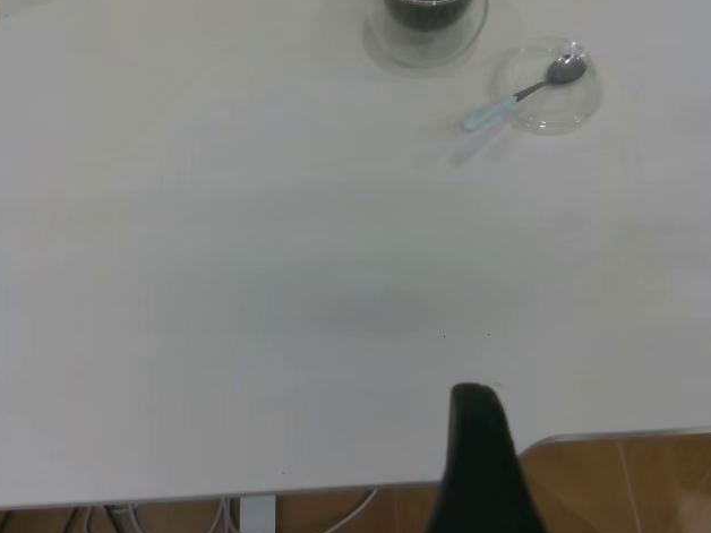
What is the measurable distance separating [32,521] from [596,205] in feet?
4.281

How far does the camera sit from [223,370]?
478 millimetres

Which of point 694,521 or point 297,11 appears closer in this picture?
point 297,11

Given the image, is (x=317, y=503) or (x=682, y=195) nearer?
(x=682, y=195)

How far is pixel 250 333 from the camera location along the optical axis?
489 mm

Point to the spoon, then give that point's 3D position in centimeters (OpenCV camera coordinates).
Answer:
(525, 91), at (14.0, -14.4, 57.2)

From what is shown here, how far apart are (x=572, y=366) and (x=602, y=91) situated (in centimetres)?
24.1

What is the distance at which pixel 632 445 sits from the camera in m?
1.290

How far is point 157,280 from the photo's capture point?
1.673 ft

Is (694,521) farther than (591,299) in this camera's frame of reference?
Yes

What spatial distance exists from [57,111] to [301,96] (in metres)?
0.201

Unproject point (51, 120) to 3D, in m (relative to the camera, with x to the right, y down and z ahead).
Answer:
(-0.248, -0.120, 0.577)

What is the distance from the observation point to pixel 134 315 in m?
0.498

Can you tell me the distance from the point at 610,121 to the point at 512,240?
13.8 centimetres

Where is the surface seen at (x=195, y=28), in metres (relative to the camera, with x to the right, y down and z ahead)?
(-0.141, -0.209, 0.618)

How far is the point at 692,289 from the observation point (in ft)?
1.617

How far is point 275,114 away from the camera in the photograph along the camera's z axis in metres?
0.575

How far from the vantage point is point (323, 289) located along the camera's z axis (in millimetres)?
503
